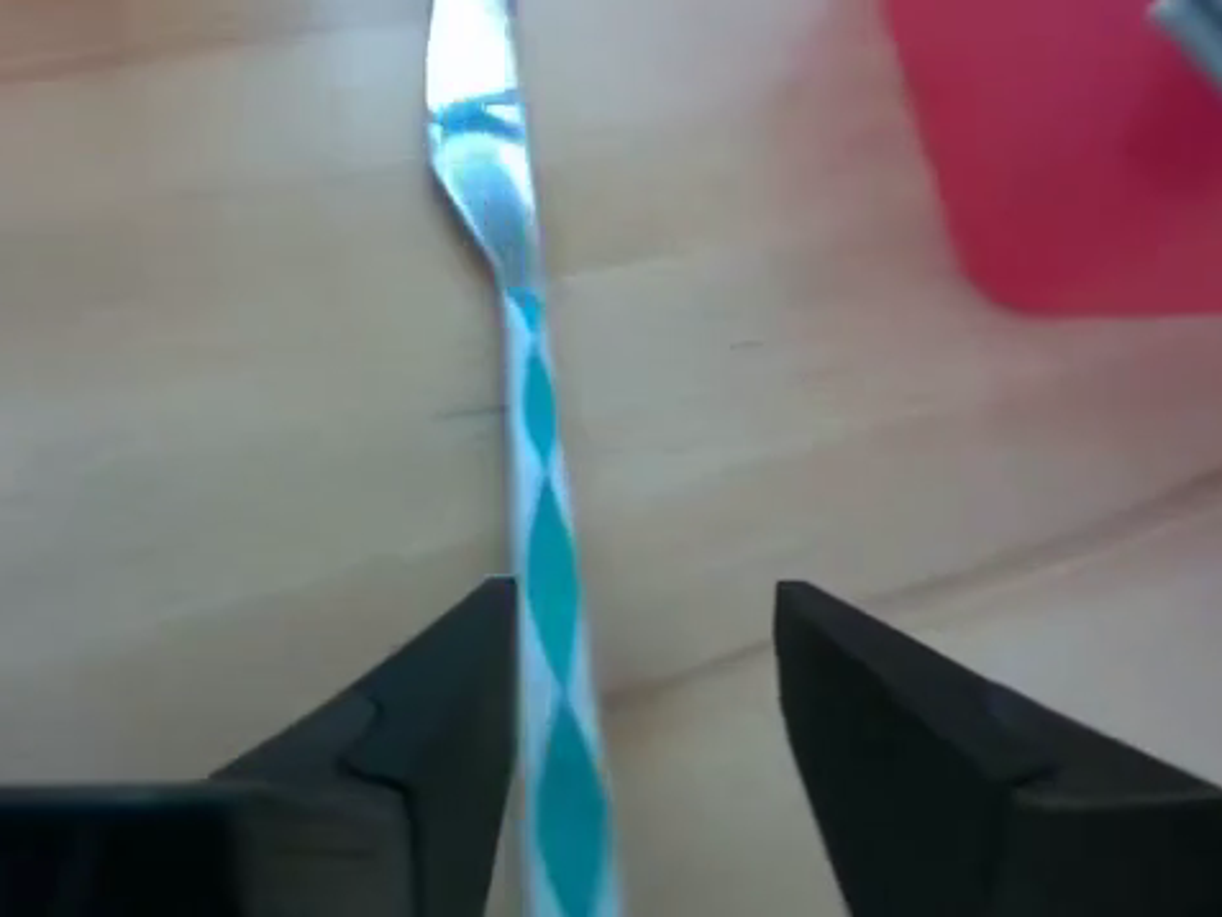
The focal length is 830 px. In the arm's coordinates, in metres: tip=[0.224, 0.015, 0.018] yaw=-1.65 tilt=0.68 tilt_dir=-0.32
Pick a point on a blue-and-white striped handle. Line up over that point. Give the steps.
Blue-and-white striped handle: at (544, 523)
Going straight down, the gripper lands at: (599, 639)
Gap right in the image ≈ -0.010 m
Gap up in the image ≈ 0.019 m
Image right, in the arm's axes = (cos(yaw), sin(yaw)) = (cos(-1.65), sin(-1.65)) = (-0.079, -0.997)
Image up, in the arm's axes = (-sin(yaw), cos(yaw)) = (0.997, -0.079)
Move = gap right × image right + gap up × image up = -0.010 × (-0.079, -0.997) + 0.019 × (0.997, -0.079) = (0.020, 0.008) m
New position = tip + move = (0.224, 0.015) + (0.020, 0.008) = (0.244, 0.023) m
Length of the move = √(0.020² + 0.008²) = 0.022 m
Lined up before moving (within 0.02 m)? 0.022 ≥ 0.02, so no
